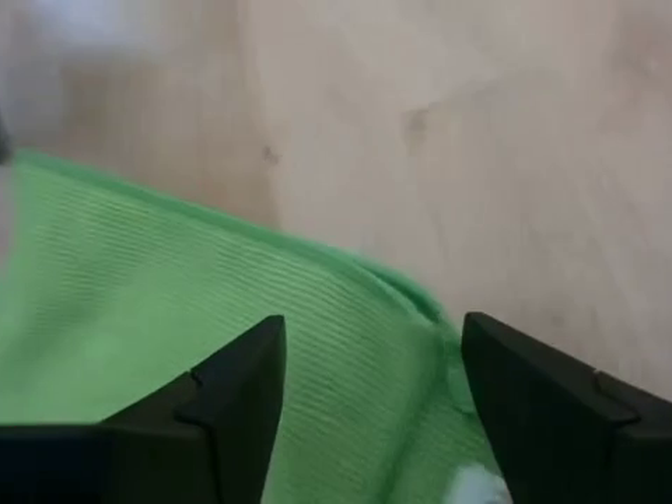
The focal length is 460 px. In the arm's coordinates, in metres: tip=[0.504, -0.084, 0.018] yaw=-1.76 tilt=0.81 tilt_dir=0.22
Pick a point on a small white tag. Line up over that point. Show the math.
Small white tag: at (479, 482)
Going straight down, the gripper lands at: (391, 345)
Gap right in the image ≈ 0.020 m
Gap up in the image ≈ -0.033 m
Image right, in the arm's axes = (cos(yaw), sin(yaw)) = (cos(-1.76), sin(-1.76)) = (-0.188, -0.982)
Image up, in the arm's axes = (-sin(yaw), cos(yaw)) = (0.982, -0.188)
Move = gap right × image right + gap up × image up = 0.020 × (-0.188, -0.982) + (-0.033) × (0.982, -0.188) = (-0.036, -0.013) m
Target = tip + move = (0.504, -0.084) + (-0.036, -0.013) = (0.468, -0.097) m
Distance to move = √((-0.036)² + (-0.013)²) = 0.038 m
Lined up to begin with (within 0.02 m)? 0.038 ≥ 0.02, so no
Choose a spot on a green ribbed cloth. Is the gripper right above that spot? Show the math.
Green ribbed cloth: at (189, 349)
Going straight down, the gripper lands at: (391, 345)
Gap right in the image ≈ -0.067 m
Gap up in the image ≈ 0.003 m
Image right, in the arm's axes = (cos(yaw), sin(yaw)) = (cos(-1.76), sin(-1.76)) = (-0.188, -0.982)
Image up, in the arm's axes = (-sin(yaw), cos(yaw)) = (0.982, -0.188)
Move = gap right × image right + gap up × image up = -0.067 × (-0.188, -0.982) + 0.003 × (0.982, -0.188) = (0.016, 0.065) m
Target = tip + move = (0.504, -0.084) + (0.016, 0.065) = (0.520, -0.019) m
Distance to move = √(0.016² + 0.065²) = 0.067 m
Lined up (within 0.02 m)? 0.067 ≥ 0.02, so no
